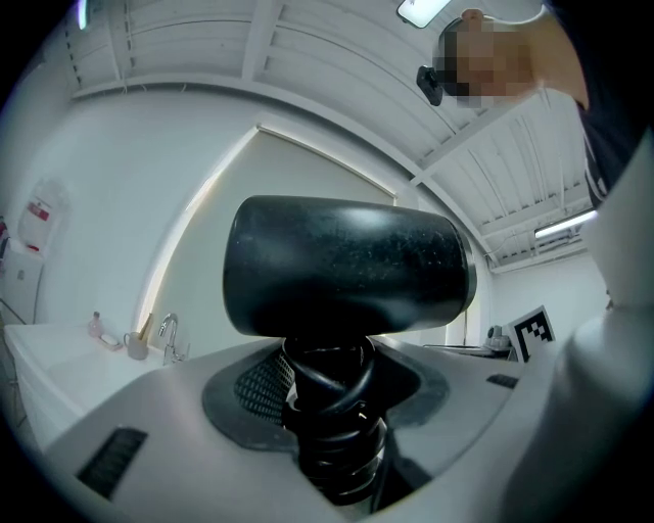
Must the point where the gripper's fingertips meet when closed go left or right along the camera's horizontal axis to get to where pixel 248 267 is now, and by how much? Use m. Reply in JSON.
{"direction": "left", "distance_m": 0.046}

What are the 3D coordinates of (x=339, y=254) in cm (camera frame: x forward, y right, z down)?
(7.3, 0.5, -0.3)

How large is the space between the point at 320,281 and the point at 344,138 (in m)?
1.775

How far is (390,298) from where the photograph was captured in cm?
7.6

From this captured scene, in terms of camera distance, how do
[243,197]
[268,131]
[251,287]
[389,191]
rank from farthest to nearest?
1. [389,191]
2. [268,131]
3. [243,197]
4. [251,287]

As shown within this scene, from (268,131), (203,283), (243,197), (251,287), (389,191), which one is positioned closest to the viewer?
(251,287)

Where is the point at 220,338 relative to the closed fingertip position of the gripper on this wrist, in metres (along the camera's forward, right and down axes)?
(0.584, -0.602, 0.372)

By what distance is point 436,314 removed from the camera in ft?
0.275

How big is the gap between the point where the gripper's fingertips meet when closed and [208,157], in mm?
1217

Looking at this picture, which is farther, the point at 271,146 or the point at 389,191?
the point at 389,191

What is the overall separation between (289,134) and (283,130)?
6.9 cm

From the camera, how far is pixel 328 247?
0.073 meters

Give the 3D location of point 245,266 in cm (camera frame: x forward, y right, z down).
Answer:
(6.8, -3.9, 0.2)

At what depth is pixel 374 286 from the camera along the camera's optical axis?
74mm

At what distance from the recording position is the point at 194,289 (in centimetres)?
69.1

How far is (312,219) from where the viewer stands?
7.6 centimetres

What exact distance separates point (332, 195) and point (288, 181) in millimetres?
390

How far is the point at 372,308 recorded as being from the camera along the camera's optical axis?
0.077 metres

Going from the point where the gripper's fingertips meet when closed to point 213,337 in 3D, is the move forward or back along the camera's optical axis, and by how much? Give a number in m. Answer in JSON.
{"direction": "forward", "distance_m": 0.567}

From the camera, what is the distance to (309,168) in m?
1.241

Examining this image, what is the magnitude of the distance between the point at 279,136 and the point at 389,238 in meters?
1.653

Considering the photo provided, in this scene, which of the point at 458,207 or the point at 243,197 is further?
the point at 458,207

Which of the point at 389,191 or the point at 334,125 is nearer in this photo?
the point at 334,125

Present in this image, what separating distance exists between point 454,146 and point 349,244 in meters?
1.978

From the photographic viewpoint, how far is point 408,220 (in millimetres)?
85

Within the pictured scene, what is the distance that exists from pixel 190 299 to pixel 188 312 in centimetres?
6.9

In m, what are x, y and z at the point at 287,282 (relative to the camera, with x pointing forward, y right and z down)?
(0.070, -0.019, 0.010)
